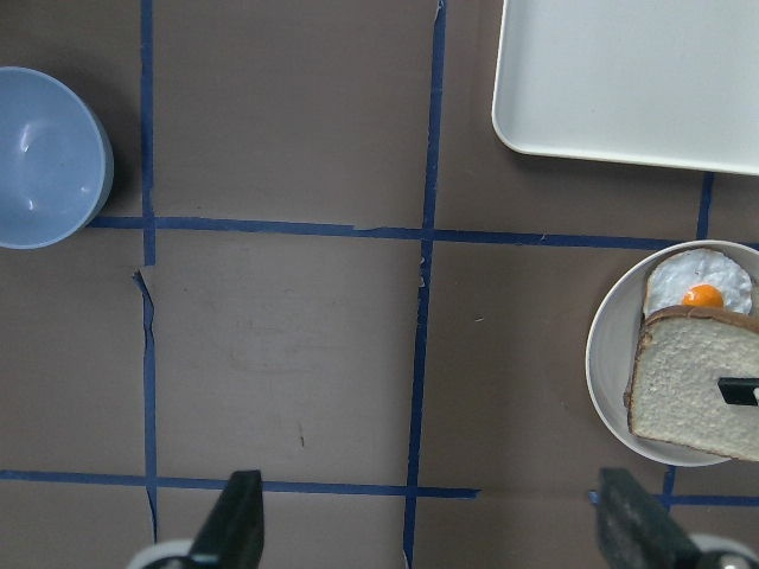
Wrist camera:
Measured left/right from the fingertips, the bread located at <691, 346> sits 0.234 metres to the right.
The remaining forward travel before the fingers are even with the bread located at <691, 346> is 0.282 metres.
